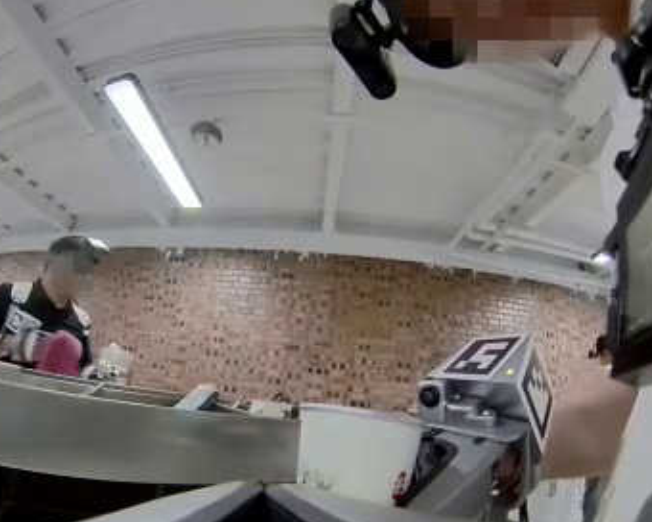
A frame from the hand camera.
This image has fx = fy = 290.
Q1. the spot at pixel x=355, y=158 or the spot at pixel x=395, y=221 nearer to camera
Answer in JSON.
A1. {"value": "spot at pixel x=355, y=158"}

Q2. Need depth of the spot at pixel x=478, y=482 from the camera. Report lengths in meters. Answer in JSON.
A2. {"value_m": 0.13}

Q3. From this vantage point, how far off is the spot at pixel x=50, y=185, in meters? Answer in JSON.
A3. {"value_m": 2.08}

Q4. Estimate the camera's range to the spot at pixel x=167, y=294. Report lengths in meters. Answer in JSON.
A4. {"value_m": 2.27}

